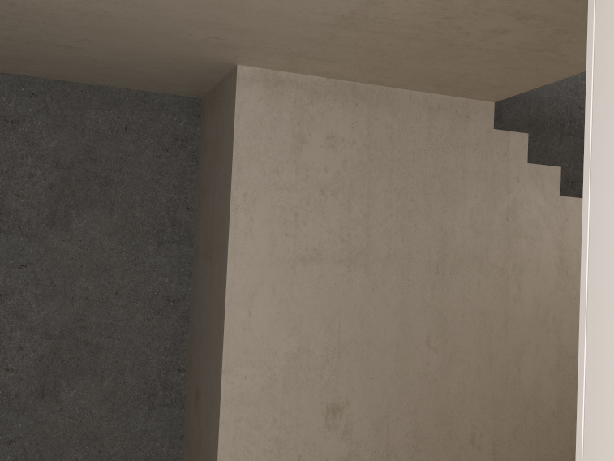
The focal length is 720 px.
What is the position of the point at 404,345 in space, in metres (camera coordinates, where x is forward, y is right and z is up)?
(4.07, 0.55, -0.65)

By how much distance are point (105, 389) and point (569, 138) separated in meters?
3.84

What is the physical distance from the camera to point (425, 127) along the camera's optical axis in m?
4.18

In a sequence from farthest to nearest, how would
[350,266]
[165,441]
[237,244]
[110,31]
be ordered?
[165,441], [350,266], [237,244], [110,31]

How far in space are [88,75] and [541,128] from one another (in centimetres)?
332

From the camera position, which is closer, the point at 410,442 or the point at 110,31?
the point at 110,31

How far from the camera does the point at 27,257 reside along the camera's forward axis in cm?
408

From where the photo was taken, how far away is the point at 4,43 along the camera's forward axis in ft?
11.6

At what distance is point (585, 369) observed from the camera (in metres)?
1.50

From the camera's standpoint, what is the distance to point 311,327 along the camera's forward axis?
3.86 m

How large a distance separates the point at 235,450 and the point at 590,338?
100 inches

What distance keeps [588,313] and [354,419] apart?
2.60 m

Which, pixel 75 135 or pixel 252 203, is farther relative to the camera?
pixel 75 135

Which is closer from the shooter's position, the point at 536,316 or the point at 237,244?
the point at 237,244

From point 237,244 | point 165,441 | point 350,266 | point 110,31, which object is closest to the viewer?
point 110,31

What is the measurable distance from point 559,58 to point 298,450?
2360 mm

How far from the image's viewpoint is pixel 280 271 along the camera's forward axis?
3811 millimetres

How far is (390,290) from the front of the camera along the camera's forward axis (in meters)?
4.05

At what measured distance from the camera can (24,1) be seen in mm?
2968

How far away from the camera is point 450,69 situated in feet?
12.2

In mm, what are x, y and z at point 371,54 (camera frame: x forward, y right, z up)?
(3533, 310, 853)

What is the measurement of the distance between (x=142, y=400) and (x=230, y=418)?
0.87 metres

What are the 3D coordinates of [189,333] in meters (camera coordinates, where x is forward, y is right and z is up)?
(4.41, -0.73, -0.64)
